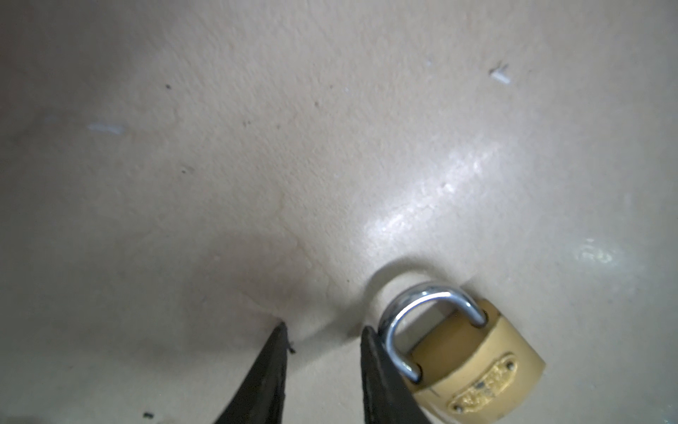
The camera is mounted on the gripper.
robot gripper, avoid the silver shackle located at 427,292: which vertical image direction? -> down
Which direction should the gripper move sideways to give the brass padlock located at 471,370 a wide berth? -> left
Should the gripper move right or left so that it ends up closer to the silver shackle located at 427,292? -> right
